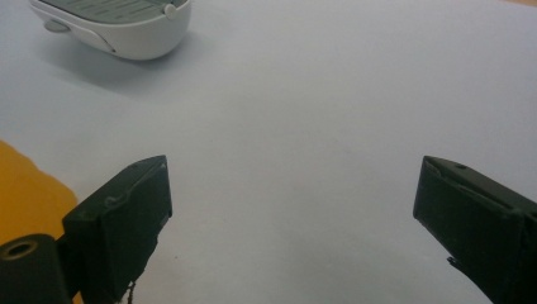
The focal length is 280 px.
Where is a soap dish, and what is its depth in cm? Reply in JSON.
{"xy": [119, 25], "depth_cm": 19.0}
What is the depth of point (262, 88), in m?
0.221
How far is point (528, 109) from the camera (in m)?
0.207
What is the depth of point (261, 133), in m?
0.197
